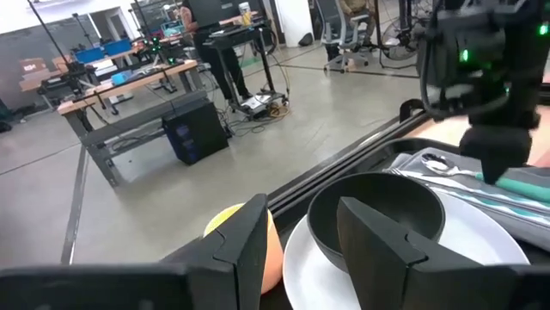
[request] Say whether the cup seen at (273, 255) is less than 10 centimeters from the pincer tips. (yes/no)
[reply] No.
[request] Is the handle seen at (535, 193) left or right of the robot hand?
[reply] With the gripper as reference, the handle seen at (535, 193) sits to the right.
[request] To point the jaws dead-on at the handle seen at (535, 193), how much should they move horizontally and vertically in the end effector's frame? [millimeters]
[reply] To center the handle seen at (535, 193) on the tool axis, the gripper moves 322 millimeters right and 109 millimeters down.
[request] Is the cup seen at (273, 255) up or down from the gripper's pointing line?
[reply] In the tool frame, pointing straight at the cup seen at (273, 255) requires the gripper to move down.
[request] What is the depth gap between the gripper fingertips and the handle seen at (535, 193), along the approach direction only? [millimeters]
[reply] Measured along the approach axis, the fingertips are short of the handle seen at (535, 193) by 223 millimeters.
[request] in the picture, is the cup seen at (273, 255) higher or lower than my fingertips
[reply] The cup seen at (273, 255) is lower in the picture.
